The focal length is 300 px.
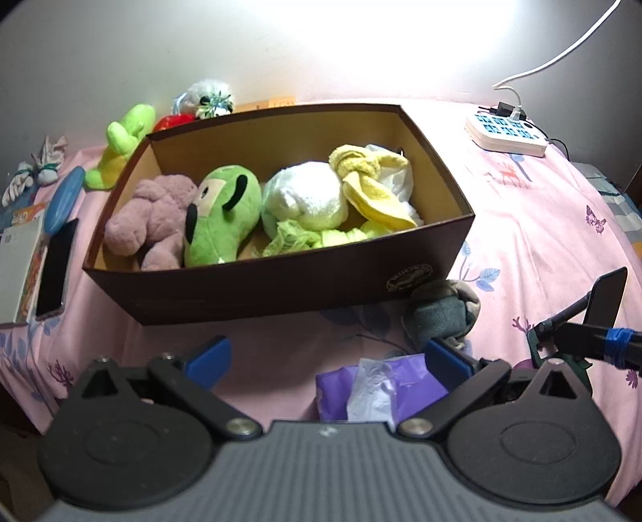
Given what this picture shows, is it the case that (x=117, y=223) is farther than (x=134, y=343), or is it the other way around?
(x=134, y=343)

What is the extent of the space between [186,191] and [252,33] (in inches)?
14.09

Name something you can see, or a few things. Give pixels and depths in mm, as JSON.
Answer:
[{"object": "mauve plush", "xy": [149, 221], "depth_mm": 260}, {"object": "purple bag", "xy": [381, 386], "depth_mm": 179}, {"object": "lime plush", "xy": [120, 145], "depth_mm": 372}, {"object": "knotted yellow towel", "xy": [373, 181], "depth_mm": 287}, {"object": "brown box", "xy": [257, 289], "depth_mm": 226}, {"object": "pink bedsheet", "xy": [542, 225], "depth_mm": 362}]

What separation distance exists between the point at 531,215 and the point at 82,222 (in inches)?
28.37

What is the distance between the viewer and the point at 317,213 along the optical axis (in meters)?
0.272

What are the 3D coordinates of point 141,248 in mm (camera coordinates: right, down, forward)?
(-195, -18, 262)

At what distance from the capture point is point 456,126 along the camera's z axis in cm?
51.1

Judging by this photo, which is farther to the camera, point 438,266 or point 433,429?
point 438,266

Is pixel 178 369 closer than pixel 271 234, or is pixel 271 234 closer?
pixel 178 369

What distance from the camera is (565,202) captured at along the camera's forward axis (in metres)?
0.398

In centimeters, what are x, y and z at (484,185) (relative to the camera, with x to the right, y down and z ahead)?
(23.4, -12.3, 40.2)

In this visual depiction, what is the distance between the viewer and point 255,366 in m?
0.256

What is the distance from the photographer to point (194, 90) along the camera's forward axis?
43.4cm

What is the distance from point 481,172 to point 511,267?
187 millimetres

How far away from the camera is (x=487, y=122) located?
0.474 m

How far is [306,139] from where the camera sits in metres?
0.354

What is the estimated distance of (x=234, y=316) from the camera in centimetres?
26.8

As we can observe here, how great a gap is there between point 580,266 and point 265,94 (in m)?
0.639
